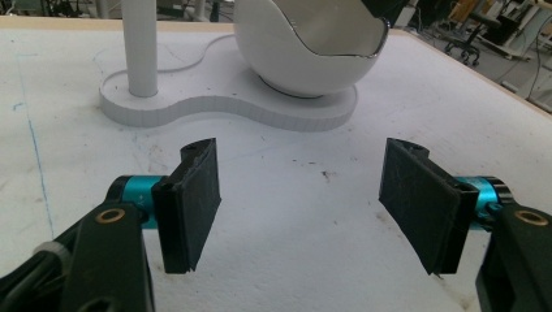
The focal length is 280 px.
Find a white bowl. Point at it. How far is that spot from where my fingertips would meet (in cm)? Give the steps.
Where the fingertips would meet: pixel (300, 174), depth: about 11.4 cm
White bowl: pixel (320, 57), depth: about 21.3 cm
Forward = object depth - fingertip depth = 21.3 - 11.4 = 9.9 cm
Right of the fingertips: about 2.4 cm
Down from the fingertips: about -8.2 cm
Distance = sqrt(forward^2 + right^2 + down^2) = sqrt(9.9^2 + 2.4^2 + (-8.2)^2) = 13.1 cm
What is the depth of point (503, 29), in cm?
362.6
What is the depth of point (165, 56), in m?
0.275
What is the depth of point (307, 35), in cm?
30.0
